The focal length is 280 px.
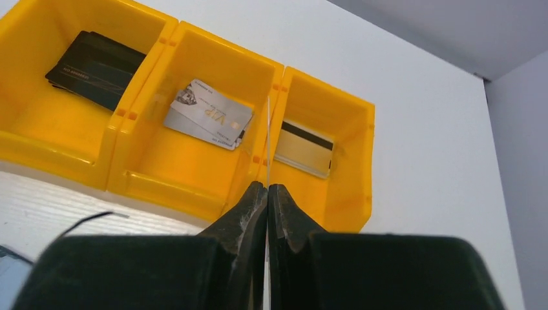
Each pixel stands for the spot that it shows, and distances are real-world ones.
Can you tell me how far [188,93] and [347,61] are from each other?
0.910ft

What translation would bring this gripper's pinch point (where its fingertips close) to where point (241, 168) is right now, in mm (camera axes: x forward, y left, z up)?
(140, 29, 3)

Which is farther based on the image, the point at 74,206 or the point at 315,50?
the point at 315,50

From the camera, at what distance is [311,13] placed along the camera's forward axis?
481 mm

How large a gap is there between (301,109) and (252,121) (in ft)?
0.21

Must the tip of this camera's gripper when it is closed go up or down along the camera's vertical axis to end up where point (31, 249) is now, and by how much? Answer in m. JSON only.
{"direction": "down", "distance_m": 0.065}

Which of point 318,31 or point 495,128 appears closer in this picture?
point 318,31

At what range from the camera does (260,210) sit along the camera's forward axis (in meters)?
0.10

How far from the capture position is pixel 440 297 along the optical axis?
29 millimetres

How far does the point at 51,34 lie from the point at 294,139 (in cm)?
28.1

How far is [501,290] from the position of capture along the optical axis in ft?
1.30

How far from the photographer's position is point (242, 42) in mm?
405

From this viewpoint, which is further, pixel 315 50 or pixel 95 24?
pixel 315 50

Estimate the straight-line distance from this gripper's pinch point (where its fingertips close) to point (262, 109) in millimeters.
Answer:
153

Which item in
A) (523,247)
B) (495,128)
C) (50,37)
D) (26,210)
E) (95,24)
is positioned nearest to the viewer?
(26,210)

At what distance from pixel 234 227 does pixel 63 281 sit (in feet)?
0.18

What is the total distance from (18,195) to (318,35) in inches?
17.49

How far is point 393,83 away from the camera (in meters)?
0.48

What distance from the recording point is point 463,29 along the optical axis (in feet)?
1.75

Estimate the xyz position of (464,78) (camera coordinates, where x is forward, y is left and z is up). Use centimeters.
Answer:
(57.0, -39.8, 15.6)

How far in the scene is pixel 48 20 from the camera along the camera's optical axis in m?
0.27

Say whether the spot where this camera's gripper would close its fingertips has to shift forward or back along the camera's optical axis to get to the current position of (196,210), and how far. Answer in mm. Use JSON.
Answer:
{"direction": "forward", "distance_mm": 115}

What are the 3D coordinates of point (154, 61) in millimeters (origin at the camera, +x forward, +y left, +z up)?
(259, 109, 87)

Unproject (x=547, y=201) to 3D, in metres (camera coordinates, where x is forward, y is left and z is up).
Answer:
(0.441, -0.440, -0.077)

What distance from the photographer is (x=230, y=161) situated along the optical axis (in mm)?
327

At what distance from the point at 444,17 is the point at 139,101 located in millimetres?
565

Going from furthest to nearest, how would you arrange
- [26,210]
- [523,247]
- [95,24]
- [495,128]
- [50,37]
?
[495,128]
[523,247]
[95,24]
[50,37]
[26,210]
